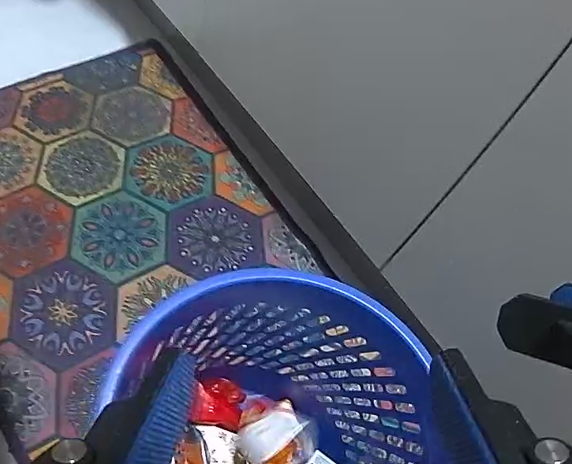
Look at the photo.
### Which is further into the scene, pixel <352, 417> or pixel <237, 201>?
pixel <237, 201>

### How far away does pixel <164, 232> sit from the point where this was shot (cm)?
63.8

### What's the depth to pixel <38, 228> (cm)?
58.4

